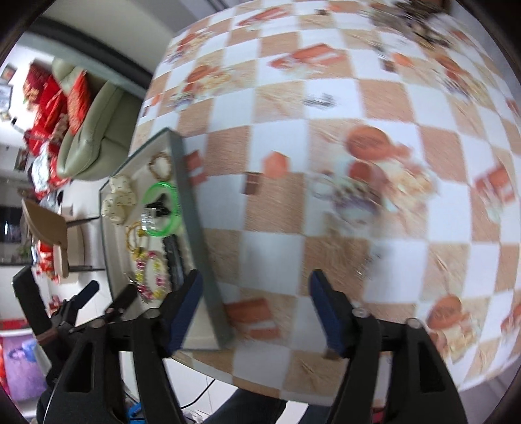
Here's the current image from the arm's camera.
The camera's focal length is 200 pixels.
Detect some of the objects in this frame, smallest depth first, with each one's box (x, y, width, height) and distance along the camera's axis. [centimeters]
1. gray rectangular tray: [101, 129, 132, 221]; 22.6 cm
2. black comb: [162, 235, 23, 56]; 24.3 cm
3. green plastic bangle: [142, 182, 40, 55]; 24.5 cm
4. cream fabric scrunchie: [101, 175, 36, 50]; 25.7 cm
5. colorful beaded bracelet: [135, 251, 34, 52]; 26.3 cm
6. brown beaded bracelet: [148, 152, 24, 30]; 28.4 cm
7. yellow bracelet: [126, 221, 24, 40]; 28.8 cm

